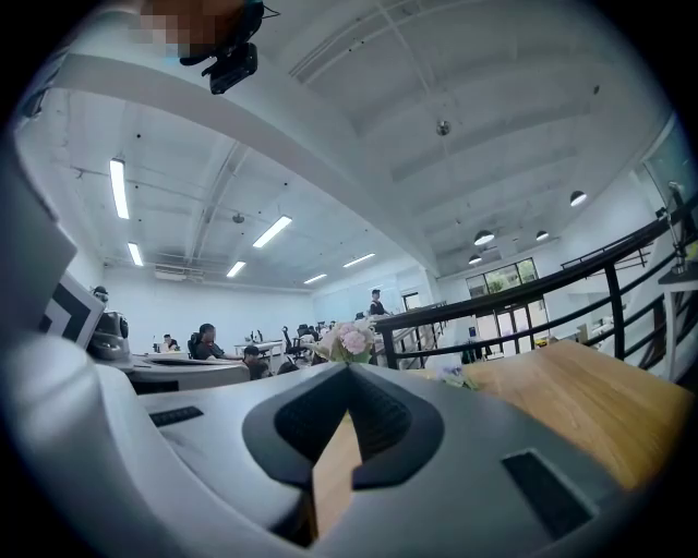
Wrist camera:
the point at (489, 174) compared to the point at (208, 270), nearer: The point at (489, 174).
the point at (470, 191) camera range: 3.46 metres.
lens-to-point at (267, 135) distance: 0.82 metres.
